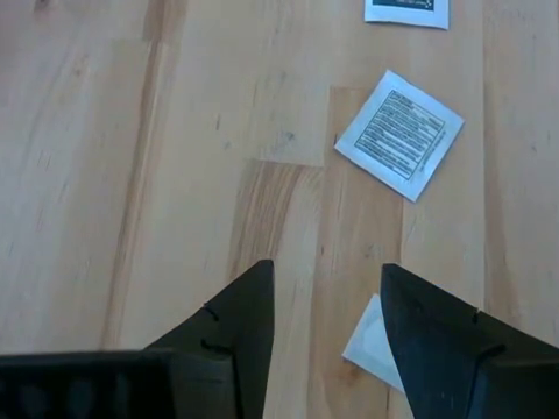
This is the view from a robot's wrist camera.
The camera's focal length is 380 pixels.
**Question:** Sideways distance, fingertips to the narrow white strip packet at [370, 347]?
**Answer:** Right: 2.5 cm

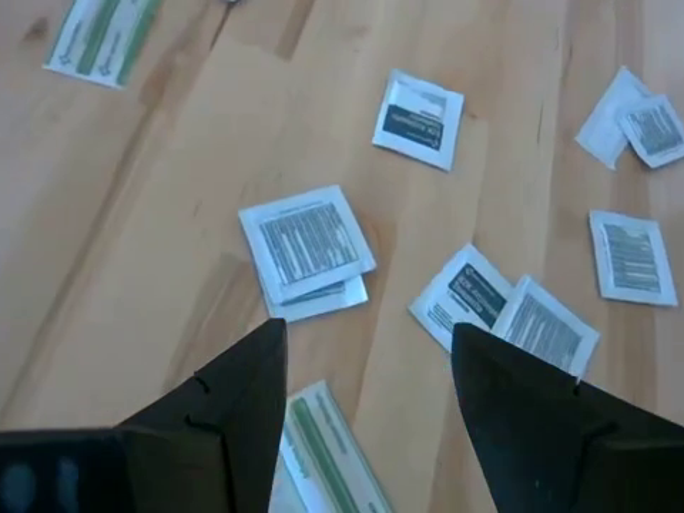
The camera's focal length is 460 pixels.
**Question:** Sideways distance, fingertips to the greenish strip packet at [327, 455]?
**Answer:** Left: 1.3 cm

